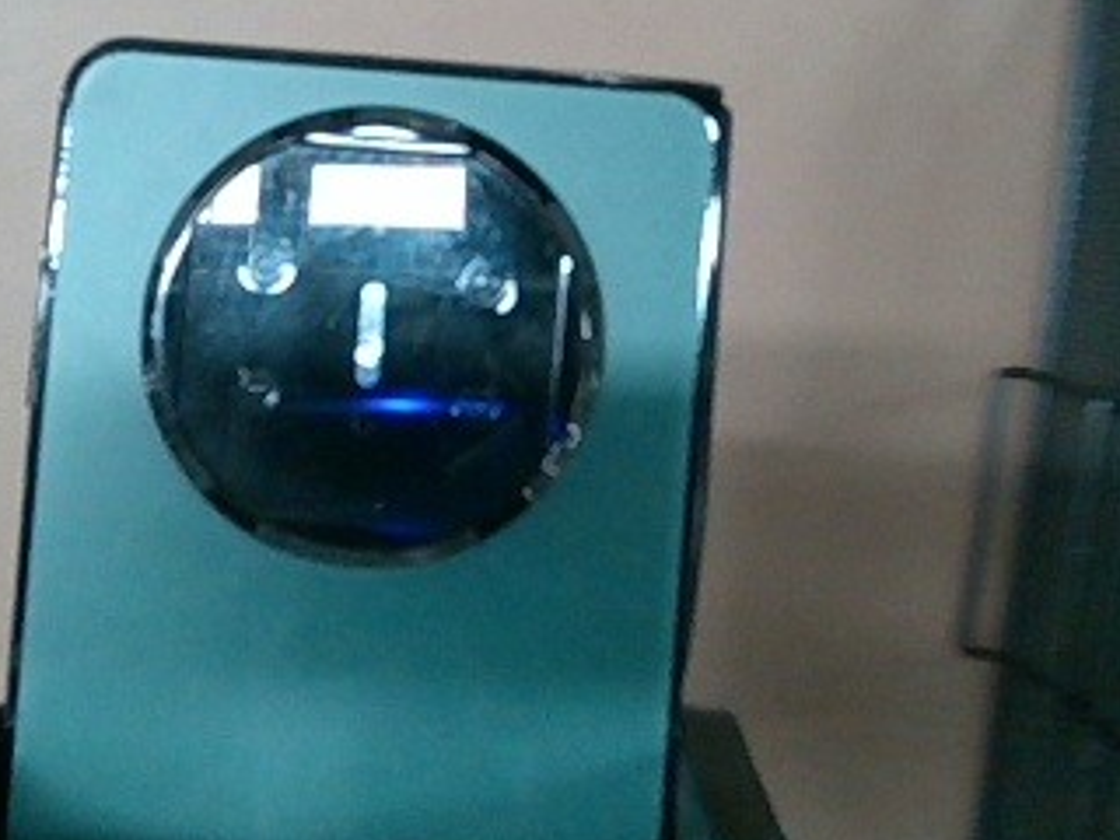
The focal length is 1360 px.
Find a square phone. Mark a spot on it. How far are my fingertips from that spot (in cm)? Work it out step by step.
Where the fingertips would meet: pixel (346, 764), depth: about 16.4 cm
Square phone: pixel (376, 316), depth: about 13.8 cm
Ahead = object depth - fingertip depth = 13.8 - 16.4 = -2.6 cm
Right of the fingertips: about 0.5 cm
Down from the fingertips: about -5.5 cm
Straight-line distance = sqrt(ahead^2 + right^2 + down^2) = sqrt((-2.6)^2 + 0.5^2 + (-5.5)^2) = 6.1 cm
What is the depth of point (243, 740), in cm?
13.8
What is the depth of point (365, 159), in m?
0.139
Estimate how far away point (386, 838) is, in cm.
13.8
